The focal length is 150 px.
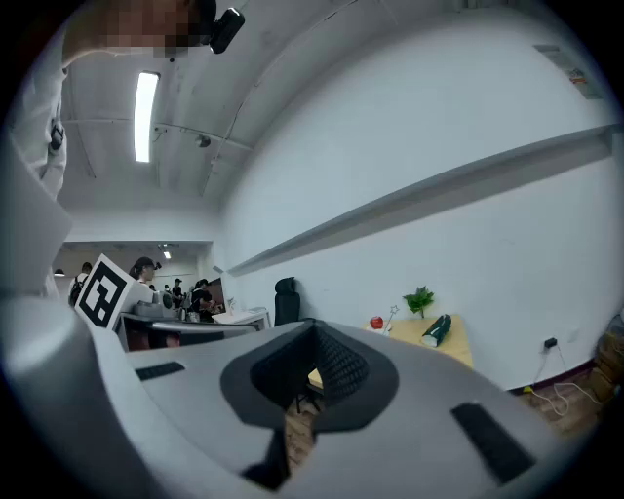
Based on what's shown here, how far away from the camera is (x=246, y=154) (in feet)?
7.096

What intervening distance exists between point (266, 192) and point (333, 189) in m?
0.980

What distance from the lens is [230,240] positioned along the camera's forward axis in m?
2.526

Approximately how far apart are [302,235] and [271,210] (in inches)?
21.49

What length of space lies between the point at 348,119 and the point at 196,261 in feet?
21.179

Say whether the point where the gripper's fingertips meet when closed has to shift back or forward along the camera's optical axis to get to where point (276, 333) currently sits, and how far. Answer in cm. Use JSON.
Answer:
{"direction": "back", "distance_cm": 1.8}

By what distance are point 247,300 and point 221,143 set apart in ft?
8.544

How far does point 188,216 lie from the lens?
102.52 inches

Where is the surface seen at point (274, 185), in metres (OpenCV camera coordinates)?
(-0.443, -0.692, 1.538)

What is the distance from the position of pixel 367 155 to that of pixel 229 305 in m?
2.378

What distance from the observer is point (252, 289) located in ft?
7.444

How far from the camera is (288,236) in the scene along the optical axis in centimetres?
134.6

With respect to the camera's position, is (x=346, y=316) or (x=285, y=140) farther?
(x=285, y=140)

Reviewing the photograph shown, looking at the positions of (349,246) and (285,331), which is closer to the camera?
(285,331)

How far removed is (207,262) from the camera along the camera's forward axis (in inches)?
156.85

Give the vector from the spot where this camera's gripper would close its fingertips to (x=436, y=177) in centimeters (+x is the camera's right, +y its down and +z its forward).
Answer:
(65.7, -42.7, 50.3)

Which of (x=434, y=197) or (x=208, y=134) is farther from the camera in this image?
(x=208, y=134)

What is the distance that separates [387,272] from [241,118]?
2.465 m

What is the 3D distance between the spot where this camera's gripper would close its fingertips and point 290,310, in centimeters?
135.8

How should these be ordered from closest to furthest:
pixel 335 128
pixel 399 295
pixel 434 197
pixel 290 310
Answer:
pixel 434 197 < pixel 399 295 < pixel 335 128 < pixel 290 310

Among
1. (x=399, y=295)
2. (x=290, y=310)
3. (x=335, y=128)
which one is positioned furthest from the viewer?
(x=290, y=310)

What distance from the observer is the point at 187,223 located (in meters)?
2.566

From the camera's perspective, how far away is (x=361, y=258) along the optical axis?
1.049 m

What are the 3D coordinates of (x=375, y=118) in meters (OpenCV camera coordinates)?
(0.423, -0.891, 0.776)

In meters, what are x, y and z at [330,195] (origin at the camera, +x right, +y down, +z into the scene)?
(0.114, -0.382, 1.034)

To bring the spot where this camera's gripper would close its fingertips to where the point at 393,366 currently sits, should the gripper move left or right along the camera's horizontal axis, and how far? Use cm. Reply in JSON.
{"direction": "right", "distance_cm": 4.0}

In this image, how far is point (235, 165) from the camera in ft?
7.450
